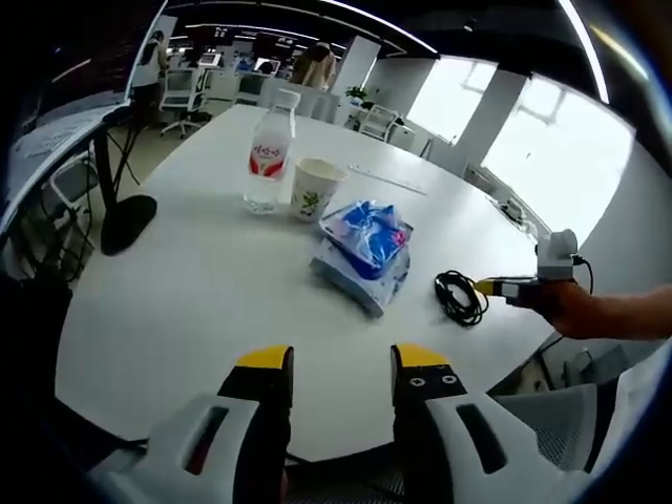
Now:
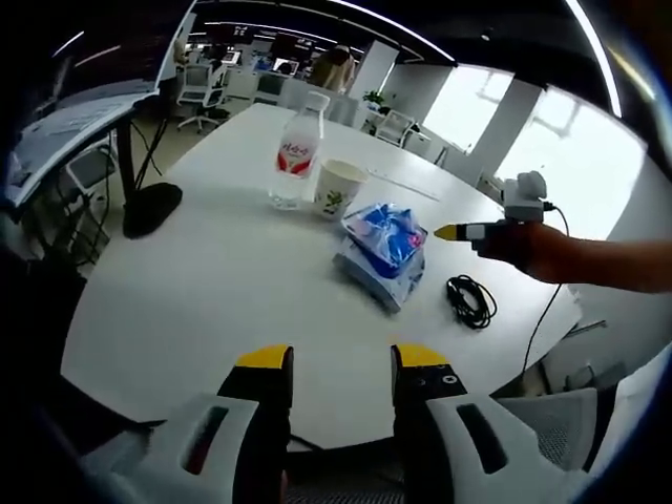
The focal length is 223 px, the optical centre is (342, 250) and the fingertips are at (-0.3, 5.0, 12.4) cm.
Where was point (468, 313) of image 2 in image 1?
[458, 310]
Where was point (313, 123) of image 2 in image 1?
[284, 122]
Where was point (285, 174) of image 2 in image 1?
[258, 178]
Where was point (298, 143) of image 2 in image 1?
[269, 144]
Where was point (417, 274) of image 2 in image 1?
[402, 273]
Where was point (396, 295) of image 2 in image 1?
[379, 297]
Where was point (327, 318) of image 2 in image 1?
[306, 326]
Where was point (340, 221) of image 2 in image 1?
[318, 222]
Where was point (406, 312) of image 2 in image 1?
[391, 314]
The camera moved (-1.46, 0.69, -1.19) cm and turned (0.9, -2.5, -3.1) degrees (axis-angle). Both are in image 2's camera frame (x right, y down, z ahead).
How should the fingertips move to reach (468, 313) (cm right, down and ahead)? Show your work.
In image 1: (458, 310)
Lens distortion: too large to triangulate
Depth ≈ 29.9 cm
Right of the camera ≈ 19.8 cm
Down from the camera ≈ 9.8 cm
Offset = (right, down, depth) - fingertips = (19.8, 9.8, 29.9) - (-0.3, 5.0, 12.4) = (20.1, 4.8, 17.5) cm
Between the fingers? no
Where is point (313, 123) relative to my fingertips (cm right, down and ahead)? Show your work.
In image 1: (284, 122)
Lens distortion: too large to triangulate
Depth ≈ 24.4 cm
Right of the camera ≈ -3.7 cm
Down from the camera ≈ -15.9 cm
Offset = (right, down, depth) - fingertips = (-3.7, -15.9, 24.4) - (-0.3, 5.0, 12.4) = (-3.4, -20.9, 12.0) cm
Between the fingers? no
